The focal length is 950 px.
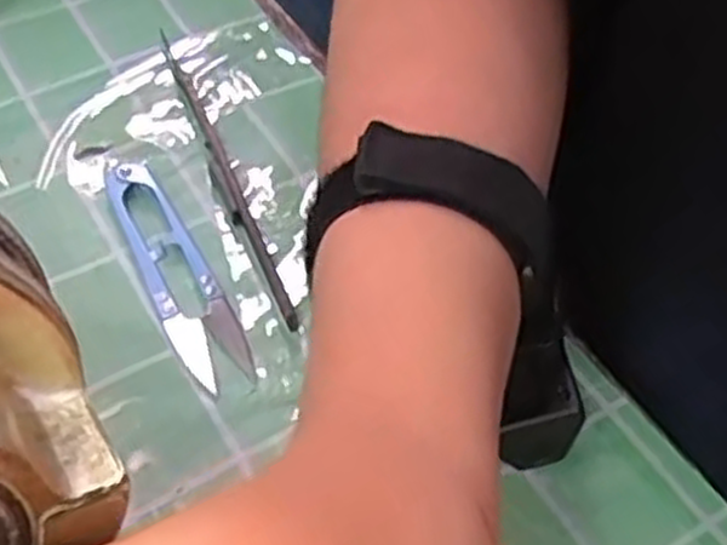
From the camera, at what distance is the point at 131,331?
1.094ft

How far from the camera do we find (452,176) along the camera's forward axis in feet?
0.79

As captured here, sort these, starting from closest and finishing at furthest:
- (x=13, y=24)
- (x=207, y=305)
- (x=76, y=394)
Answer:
(x=76, y=394) < (x=207, y=305) < (x=13, y=24)

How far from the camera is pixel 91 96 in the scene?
1.311 feet

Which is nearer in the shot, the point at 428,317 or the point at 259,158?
the point at 428,317

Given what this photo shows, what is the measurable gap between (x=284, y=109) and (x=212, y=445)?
15.7cm

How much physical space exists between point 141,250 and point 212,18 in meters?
0.13

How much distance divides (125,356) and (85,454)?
17.4cm

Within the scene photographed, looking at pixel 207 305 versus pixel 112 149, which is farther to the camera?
pixel 112 149

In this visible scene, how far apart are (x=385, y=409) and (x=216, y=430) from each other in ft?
0.45

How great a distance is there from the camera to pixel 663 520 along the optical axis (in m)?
0.30

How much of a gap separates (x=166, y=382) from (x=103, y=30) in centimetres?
18.2

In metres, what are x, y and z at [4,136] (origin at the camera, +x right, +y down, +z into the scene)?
(-0.145, -0.055, 0.385)

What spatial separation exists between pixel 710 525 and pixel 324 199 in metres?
0.16

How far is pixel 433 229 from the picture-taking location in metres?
0.23

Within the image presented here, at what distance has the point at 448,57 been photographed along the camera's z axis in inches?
10.71

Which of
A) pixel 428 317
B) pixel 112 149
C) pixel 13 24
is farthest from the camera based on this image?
pixel 13 24

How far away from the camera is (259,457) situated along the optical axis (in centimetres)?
30.9

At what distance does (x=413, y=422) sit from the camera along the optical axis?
0.18 meters

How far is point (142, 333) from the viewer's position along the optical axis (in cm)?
33.3

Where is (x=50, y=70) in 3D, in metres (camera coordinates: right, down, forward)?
(-0.135, -0.087, 0.409)

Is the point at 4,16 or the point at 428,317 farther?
the point at 4,16

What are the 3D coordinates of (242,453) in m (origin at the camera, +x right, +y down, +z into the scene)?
(-0.039, 0.059, 0.308)
